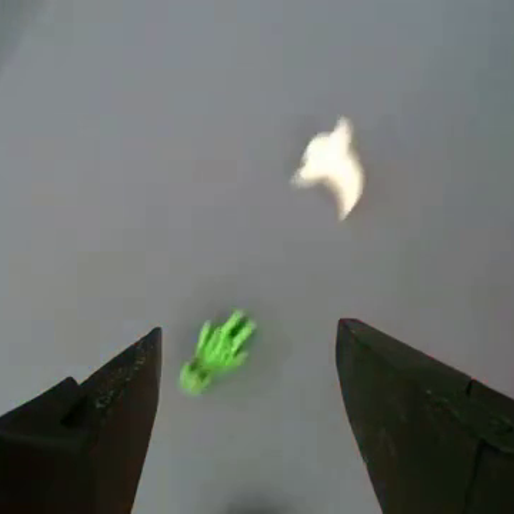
End to end, the green trinket at (217, 350) spans about four centimetres.
The real width of the green trinket at (217, 350) is roughly two centimetres.
